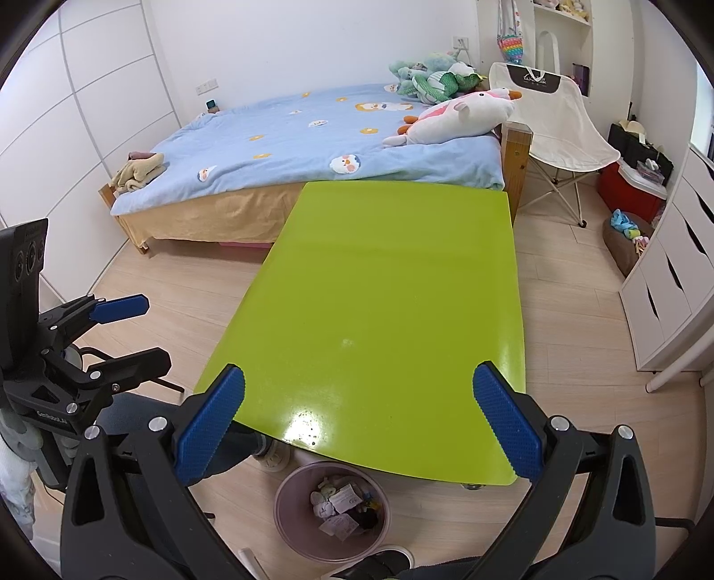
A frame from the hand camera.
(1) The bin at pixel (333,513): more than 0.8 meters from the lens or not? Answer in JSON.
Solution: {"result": false}
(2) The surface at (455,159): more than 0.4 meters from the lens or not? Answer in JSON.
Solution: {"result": true}
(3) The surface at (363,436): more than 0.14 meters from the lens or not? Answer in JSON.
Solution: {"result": true}
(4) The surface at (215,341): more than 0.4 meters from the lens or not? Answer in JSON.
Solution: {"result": true}
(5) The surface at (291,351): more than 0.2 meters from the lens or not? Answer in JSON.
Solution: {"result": true}
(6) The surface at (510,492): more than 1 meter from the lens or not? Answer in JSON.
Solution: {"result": false}
